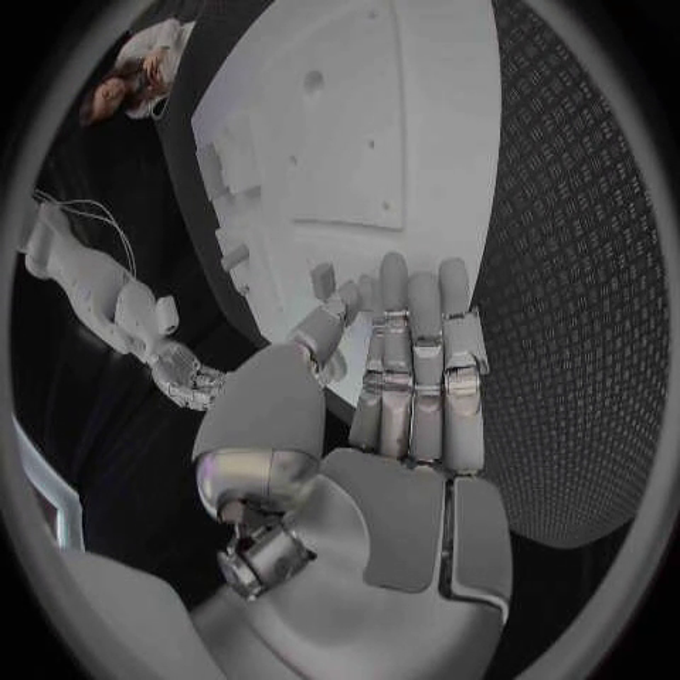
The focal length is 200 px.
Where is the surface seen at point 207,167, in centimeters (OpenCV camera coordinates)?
(-16.5, -17.0, 16.7)

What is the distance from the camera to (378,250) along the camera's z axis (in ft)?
0.43

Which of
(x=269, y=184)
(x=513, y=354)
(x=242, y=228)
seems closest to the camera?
(x=513, y=354)

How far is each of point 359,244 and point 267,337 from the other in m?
0.32

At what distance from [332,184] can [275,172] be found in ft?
0.24

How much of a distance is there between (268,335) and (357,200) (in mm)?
326

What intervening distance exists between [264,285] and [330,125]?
0.20 meters

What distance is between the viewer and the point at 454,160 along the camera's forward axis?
76mm

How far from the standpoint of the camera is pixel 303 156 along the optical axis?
0.12 meters

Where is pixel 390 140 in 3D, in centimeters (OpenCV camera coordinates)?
(2.6, -8.7, 8.3)

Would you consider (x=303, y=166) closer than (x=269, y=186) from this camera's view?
Yes

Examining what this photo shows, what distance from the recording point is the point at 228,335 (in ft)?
3.60

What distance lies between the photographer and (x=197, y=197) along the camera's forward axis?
0.968ft

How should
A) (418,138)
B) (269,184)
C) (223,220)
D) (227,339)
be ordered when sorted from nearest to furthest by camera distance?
(418,138) < (269,184) < (223,220) < (227,339)

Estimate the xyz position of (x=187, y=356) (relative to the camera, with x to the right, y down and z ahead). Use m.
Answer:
(-0.308, 0.024, 0.314)

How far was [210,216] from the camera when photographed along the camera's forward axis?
0.30 metres

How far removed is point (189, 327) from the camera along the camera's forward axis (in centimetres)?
92.6

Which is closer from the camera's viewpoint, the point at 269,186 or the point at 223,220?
the point at 269,186

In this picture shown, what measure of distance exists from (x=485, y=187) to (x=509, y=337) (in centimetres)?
8.1

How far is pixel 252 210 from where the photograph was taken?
0.20 meters

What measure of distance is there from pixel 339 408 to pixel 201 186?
0.44 meters

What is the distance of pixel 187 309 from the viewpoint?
89.3cm
